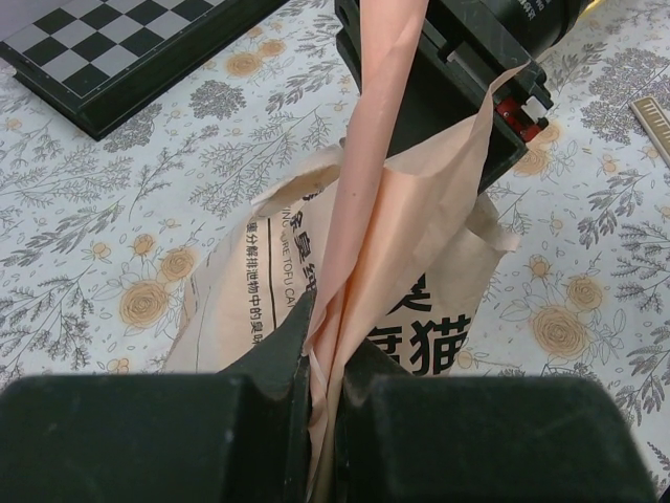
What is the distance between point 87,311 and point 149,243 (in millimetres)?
73

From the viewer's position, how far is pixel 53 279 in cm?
34.3

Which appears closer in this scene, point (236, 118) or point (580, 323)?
point (580, 323)

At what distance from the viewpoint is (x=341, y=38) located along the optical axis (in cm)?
20.4

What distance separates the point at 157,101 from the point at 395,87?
43.0 cm

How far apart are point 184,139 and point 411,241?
378 mm

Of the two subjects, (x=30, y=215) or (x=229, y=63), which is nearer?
(x=30, y=215)

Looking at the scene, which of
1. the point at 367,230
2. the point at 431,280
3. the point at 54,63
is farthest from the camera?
the point at 54,63

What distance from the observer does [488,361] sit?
30.3cm

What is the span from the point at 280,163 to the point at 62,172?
8.40 inches

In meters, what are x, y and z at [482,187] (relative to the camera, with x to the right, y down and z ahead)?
(0.064, -0.028, 0.168)

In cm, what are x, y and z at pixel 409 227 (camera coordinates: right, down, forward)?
(1.7, -0.6, 8.4)

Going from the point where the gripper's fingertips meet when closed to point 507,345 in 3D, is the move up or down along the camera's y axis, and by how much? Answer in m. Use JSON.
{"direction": "down", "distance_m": 0.050}

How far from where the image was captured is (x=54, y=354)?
1.030 ft

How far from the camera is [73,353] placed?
1.030 feet

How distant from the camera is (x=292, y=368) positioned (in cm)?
8.3

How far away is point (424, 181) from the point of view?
0.085 meters

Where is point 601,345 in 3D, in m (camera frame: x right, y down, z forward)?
(0.207, 0.068, 0.305)

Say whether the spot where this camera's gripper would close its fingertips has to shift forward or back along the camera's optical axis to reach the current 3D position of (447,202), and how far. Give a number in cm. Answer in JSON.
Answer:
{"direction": "back", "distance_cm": 4.9}

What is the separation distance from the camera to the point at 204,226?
0.363 metres

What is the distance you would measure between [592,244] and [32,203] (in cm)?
50.3

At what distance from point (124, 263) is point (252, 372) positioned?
31.2 centimetres

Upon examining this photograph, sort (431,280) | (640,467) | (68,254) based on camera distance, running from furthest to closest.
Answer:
(68,254) > (431,280) > (640,467)

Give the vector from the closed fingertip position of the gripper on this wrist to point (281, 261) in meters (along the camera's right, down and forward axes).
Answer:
(-0.017, -0.016, 0.018)

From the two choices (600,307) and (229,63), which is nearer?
(600,307)

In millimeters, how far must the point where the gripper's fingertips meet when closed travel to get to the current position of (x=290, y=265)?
24

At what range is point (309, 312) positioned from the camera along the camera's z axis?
121 mm
